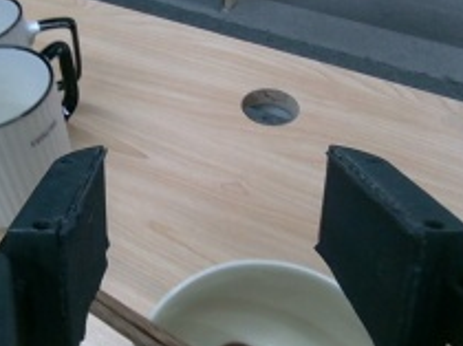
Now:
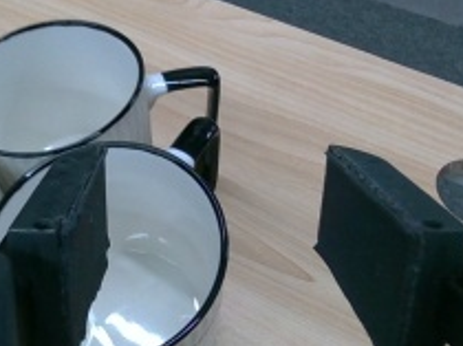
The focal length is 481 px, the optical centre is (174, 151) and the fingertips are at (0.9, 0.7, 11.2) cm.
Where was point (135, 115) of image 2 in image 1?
[13, 37]
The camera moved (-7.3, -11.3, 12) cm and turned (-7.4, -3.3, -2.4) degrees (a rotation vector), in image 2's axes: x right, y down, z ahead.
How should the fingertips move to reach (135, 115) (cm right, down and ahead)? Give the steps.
Match in image 1: (13, 37)
Lens distortion: small
Without the rotation = (13, 37) rotated by (7.4, 3.3, 2.4) degrees = (44, -35)
Shift in y = -35 - 115 = -150 px
Pixels from centre = -35 - 151 = -186 px
Depth = (focal length * move down - pixels from centre * move ahead) / shift = (481 * (-11.3) - (-186) * 12) / (-150) = (-5435.3 - (-2232)) / (-150) = -3203.3 / (-150) = 21.4 cm
Right of the camera = (x - centre x) * depth / focal length = (135 - 174) * 21.4 / 481 = -1.7 cm
Down from the camera = (y - centre y) * depth / focal length = (115 - 151) * 21.4 / 481 = -1.6 cm
From the fingertips = (right, down, depth) - fingertips = (-1.7, -1.6, 21.4) - (0.9, 0.7, 11.2) = (-2.6, -2.3, 10.2) cm
If I closed now, would that point be between the fingertips? no
